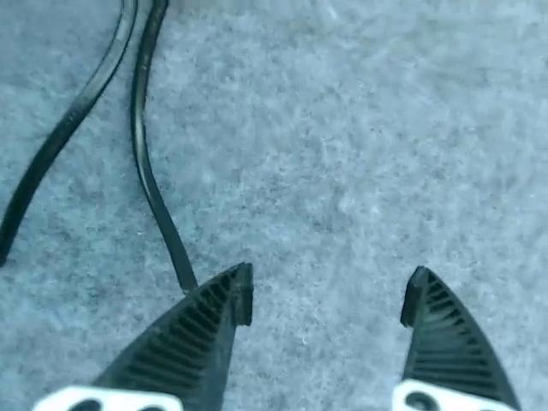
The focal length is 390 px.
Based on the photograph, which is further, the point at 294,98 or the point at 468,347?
the point at 294,98

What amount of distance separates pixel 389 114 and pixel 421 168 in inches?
0.97

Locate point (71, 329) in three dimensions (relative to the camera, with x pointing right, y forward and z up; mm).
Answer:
(-75, 137, -44)

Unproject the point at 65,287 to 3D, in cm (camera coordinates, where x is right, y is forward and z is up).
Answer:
(-7.8, 13.8, -2.9)

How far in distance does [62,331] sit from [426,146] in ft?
0.496

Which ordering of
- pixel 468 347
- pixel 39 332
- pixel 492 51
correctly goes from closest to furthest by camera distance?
pixel 468 347 < pixel 39 332 < pixel 492 51

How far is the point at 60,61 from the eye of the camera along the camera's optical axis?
143 millimetres

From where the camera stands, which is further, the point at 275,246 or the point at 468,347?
the point at 275,246

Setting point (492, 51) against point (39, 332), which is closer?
point (39, 332)

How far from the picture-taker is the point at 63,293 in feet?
0.453

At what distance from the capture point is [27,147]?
0.459ft

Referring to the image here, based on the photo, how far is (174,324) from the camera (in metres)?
0.095

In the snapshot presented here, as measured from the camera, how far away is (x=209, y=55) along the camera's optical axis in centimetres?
14.7

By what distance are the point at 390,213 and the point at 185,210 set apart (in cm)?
7.8

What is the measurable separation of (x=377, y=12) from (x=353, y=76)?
28mm

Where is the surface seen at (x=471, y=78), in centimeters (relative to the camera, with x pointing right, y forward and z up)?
(7.5, 15.5, 5.1)

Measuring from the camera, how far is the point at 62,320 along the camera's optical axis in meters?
0.137

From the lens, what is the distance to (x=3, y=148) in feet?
0.457

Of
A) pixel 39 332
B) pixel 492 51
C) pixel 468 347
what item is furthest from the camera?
pixel 492 51

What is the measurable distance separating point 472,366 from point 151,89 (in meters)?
0.134

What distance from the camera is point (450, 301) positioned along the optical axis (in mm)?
103

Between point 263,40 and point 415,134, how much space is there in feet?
0.228

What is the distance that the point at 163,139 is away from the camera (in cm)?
14.4
